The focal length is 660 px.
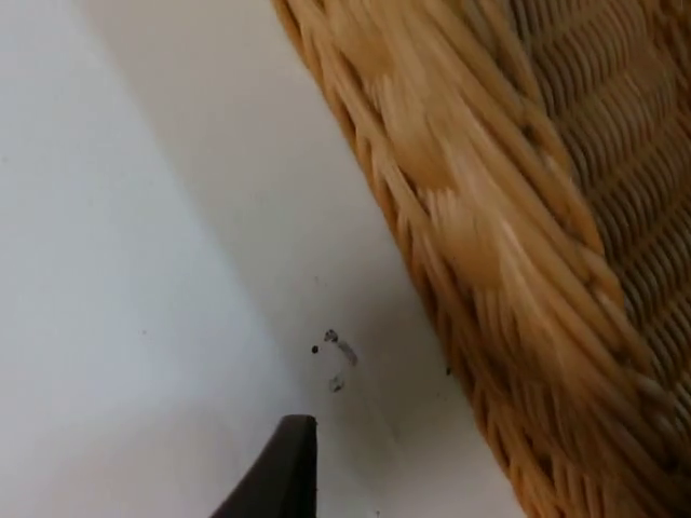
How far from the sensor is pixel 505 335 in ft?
0.432

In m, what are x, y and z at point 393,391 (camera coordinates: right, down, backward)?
(0.011, 0.031, -0.169)

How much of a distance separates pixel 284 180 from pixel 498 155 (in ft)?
0.211

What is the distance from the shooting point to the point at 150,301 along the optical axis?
0.135 meters

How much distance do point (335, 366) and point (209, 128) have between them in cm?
6.2

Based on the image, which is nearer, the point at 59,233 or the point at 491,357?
the point at 59,233

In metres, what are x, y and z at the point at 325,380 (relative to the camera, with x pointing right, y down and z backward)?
(-0.006, 0.026, -0.157)

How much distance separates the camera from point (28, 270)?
0.123 m

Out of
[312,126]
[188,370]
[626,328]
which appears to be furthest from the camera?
[312,126]

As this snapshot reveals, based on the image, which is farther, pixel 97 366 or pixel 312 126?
pixel 312 126

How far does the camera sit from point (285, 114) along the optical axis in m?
0.159

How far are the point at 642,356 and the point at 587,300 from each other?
0.015 metres

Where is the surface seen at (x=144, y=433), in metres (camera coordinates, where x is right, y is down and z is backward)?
(-0.040, 0.032, -0.132)

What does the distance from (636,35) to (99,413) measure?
0.687ft

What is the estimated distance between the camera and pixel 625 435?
0.116 meters

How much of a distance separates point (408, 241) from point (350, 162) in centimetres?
2.7

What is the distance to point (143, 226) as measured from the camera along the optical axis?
0.136m

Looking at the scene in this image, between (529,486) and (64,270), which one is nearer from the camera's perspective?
(64,270)

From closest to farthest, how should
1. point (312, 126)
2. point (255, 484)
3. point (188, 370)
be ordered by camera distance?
point (255, 484), point (188, 370), point (312, 126)

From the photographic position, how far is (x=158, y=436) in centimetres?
13.3

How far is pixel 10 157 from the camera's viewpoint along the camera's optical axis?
0.123 metres

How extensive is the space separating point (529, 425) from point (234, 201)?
0.084m

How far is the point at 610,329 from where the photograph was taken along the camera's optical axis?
11.2 cm
